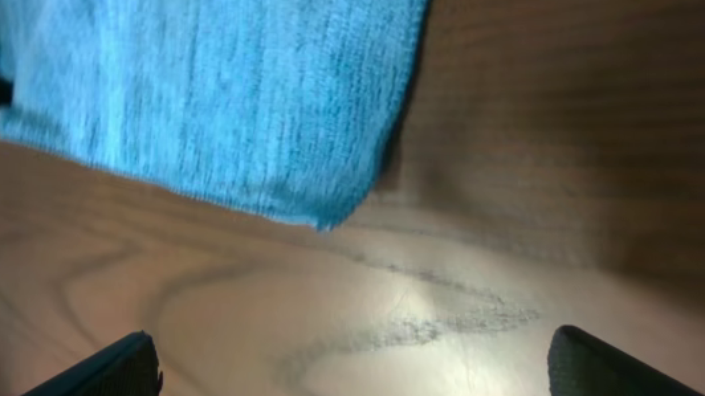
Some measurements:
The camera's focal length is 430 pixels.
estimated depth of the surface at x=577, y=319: 11.9 centimetres.
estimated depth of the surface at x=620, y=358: 7.4 centimetres.
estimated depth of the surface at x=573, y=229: 11.7 centimetres.
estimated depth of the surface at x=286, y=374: 17.8 centimetres.
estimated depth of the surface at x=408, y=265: 14.4 centimetres.
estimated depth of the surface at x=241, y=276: 18.5 centimetres.
